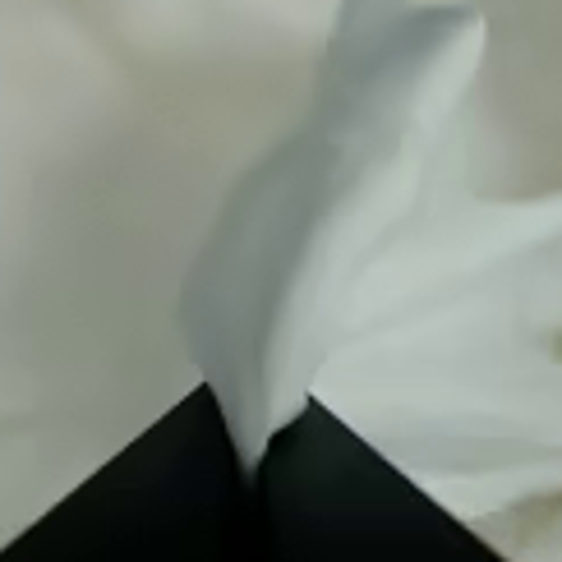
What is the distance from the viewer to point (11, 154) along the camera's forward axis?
33.3 centimetres

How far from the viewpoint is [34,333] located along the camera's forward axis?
1.142 ft

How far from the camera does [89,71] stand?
1.110ft

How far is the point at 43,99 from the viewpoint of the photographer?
0.333 metres

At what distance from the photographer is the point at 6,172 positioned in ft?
1.094

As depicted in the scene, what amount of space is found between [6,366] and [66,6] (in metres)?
0.113

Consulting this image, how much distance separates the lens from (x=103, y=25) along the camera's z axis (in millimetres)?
336

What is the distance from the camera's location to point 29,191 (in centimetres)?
33.8

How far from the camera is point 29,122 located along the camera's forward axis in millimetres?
333

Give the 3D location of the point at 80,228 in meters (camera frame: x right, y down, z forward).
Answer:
(-0.063, -0.017, 0.348)

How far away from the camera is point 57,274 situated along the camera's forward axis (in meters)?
0.348

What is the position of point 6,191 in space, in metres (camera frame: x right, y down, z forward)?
(-0.084, -0.028, 0.335)

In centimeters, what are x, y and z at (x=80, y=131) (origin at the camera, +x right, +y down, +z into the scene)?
(-6.3, -4.7, 34.2)
